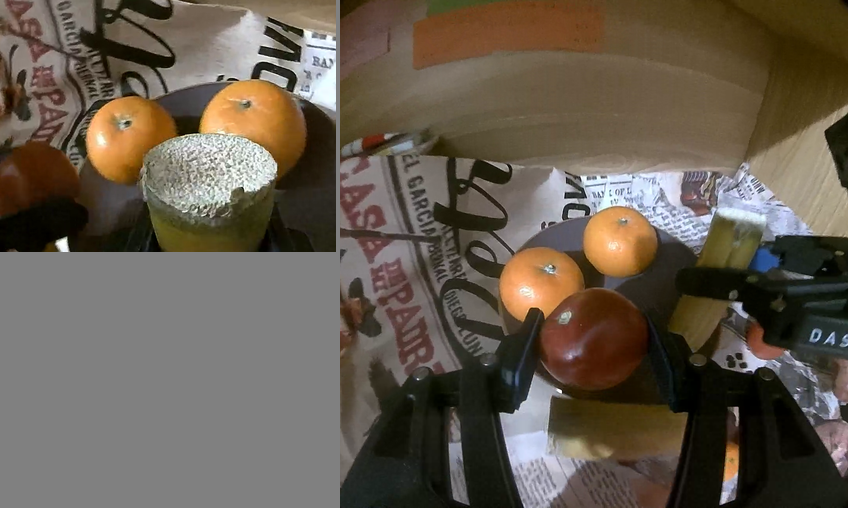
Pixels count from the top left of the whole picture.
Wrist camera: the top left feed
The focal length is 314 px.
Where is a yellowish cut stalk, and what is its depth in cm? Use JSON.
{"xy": [211, 234], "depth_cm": 8.2}
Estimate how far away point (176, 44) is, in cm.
26.7
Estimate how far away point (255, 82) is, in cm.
19.0
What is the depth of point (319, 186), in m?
0.185
